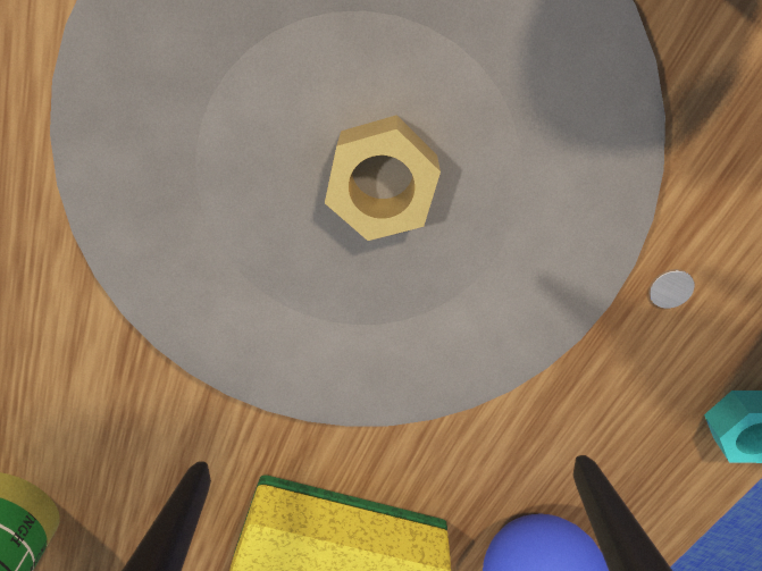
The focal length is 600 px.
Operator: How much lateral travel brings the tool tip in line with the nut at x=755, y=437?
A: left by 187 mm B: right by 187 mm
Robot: B
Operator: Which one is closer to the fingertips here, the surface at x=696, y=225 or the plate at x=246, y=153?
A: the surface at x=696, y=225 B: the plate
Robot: B
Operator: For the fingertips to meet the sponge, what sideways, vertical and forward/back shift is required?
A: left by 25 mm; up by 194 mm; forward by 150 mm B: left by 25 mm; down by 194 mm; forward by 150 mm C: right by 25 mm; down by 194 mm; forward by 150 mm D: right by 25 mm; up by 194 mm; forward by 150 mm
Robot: B
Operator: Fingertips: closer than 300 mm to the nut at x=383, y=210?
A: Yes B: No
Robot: A
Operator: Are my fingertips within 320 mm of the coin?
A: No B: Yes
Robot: B
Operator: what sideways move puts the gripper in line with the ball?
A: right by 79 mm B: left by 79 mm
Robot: A
